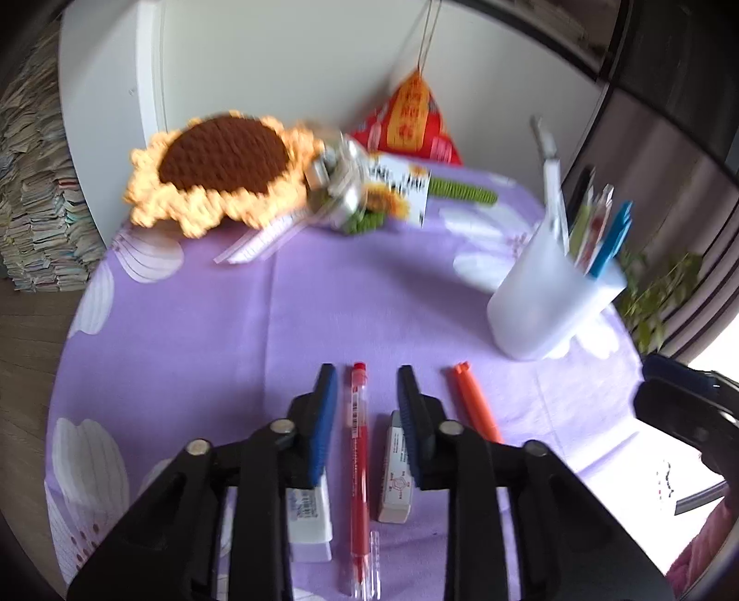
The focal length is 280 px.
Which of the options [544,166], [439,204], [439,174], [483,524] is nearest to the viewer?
[483,524]

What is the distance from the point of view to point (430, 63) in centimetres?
39.9

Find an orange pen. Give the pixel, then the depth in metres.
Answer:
(473, 402), 0.162 metres

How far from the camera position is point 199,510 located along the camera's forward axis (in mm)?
40

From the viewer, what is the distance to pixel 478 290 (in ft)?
0.778

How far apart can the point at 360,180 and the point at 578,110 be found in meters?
0.740

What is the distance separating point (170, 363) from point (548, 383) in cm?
27.5

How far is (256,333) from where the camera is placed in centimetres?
17.3

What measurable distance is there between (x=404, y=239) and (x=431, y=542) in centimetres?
23.9

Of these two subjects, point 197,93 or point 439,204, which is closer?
point 439,204

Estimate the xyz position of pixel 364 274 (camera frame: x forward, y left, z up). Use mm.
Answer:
(221, 5, 21)

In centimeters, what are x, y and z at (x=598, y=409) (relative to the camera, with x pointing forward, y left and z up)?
(17.8, -20.3, -9.6)

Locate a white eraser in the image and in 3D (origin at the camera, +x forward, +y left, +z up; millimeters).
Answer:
[310, 522], at (100, 28, -102)

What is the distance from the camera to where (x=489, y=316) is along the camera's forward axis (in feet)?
0.711

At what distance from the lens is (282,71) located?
374mm

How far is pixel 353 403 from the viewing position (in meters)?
0.153

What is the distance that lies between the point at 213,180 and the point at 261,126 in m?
0.084

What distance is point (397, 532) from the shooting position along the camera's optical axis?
11.4 centimetres

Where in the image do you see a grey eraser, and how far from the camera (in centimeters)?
[395,485], 12.5 centimeters

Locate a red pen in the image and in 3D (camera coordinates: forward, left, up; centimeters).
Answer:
[359, 462], at (13.1, 0.6, -8.4)

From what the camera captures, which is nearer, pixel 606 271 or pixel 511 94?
pixel 606 271
